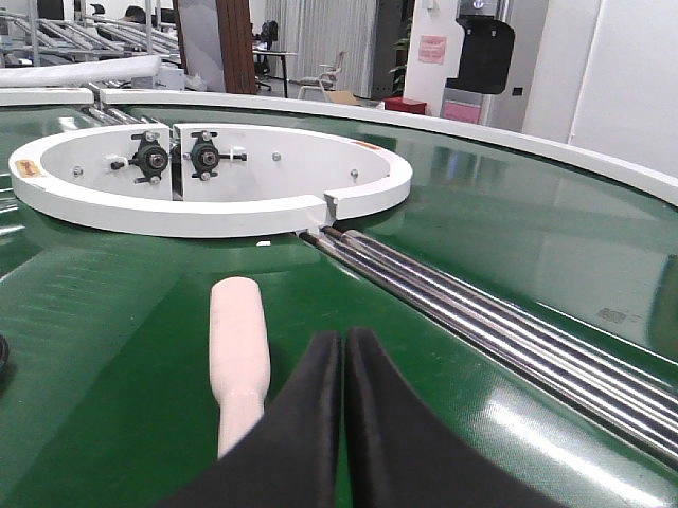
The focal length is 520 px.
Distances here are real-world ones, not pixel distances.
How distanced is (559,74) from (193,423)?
3.795 m

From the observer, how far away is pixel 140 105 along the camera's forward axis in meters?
1.566

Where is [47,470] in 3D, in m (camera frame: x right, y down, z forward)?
(-0.169, 0.137, 0.305)

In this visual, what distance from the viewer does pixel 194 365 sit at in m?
0.408

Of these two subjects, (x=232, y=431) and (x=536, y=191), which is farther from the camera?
(x=536, y=191)

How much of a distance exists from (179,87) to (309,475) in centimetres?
217.4

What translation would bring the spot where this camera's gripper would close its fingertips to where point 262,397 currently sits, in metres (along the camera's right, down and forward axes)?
(-0.041, 0.058, 0.163)

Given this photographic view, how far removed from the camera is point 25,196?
2.228 feet

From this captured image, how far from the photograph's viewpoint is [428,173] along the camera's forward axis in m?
1.111

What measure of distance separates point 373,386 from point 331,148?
1.069 metres

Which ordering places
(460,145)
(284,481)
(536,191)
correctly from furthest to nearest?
(460,145) > (536,191) > (284,481)

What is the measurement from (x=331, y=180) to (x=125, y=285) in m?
0.666

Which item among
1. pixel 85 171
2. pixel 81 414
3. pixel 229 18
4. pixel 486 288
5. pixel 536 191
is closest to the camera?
pixel 81 414

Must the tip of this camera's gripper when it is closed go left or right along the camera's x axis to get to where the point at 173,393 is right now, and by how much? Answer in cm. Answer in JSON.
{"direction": "left", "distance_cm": 11.8}

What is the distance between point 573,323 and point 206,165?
833 millimetres

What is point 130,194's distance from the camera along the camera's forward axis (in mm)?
1044

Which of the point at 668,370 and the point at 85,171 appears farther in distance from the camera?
the point at 85,171

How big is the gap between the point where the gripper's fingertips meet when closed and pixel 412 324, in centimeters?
38.7

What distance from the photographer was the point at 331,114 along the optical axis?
68.27 inches

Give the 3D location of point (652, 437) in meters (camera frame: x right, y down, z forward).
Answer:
(0.224, 0.145, 0.376)

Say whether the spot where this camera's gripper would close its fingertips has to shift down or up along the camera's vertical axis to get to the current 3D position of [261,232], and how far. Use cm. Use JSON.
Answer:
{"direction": "up", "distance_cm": 3.4}

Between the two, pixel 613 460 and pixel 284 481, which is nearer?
pixel 284 481

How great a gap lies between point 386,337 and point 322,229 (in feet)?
0.880

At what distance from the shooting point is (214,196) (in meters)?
1.180

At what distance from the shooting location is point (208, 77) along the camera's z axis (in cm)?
223.0

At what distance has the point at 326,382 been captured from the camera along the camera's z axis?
0.093m

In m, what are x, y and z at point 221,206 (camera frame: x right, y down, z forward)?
(-0.145, -0.036, 0.652)
